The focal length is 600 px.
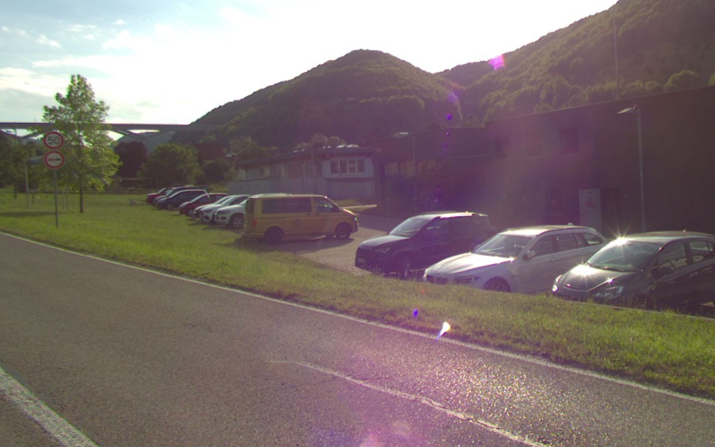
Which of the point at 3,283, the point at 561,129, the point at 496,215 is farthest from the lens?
the point at 496,215

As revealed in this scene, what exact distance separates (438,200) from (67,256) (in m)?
23.2

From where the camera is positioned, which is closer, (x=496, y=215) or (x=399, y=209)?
(x=496, y=215)

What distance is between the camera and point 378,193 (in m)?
45.3

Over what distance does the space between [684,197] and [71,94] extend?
33.2 meters

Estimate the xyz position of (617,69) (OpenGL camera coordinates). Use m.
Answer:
(17.04, 9.72, -36.93)

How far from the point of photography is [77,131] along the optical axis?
126 feet

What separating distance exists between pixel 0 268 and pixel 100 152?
28.0m

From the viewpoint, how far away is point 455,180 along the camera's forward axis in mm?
32416

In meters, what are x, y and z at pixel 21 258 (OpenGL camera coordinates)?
(-6.47, -0.62, -12.77)

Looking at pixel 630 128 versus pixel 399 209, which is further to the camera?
pixel 399 209

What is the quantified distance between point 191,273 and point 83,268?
216 cm

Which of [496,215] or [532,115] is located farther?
[496,215]

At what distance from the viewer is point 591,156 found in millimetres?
25498

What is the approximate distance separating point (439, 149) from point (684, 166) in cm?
1745

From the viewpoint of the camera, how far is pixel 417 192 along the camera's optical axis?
127ft

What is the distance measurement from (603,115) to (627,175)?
2798 mm

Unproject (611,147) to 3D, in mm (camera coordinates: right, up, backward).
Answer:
(10898, 3105, -24509)

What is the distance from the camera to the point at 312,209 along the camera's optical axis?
25.6m

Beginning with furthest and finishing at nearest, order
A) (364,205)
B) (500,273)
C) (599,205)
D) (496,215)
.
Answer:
(364,205), (496,215), (599,205), (500,273)

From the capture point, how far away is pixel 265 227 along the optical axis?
24.8 metres

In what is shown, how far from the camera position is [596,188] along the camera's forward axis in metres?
25.5

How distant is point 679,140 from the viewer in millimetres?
21266
